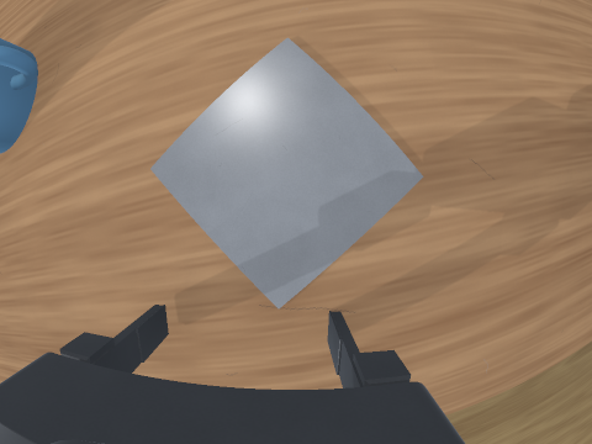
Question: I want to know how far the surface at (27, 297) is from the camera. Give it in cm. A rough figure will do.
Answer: The surface at (27, 297) sits about 15 cm away.

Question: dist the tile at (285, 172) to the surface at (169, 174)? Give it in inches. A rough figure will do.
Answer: They're about 2 in apart.

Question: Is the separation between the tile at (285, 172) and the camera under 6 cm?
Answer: No.

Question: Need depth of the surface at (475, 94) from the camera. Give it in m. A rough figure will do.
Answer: That's 0.13 m.

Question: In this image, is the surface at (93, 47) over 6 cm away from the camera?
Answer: Yes.

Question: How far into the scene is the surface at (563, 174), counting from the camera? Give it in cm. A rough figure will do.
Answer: I'd say 13 cm.

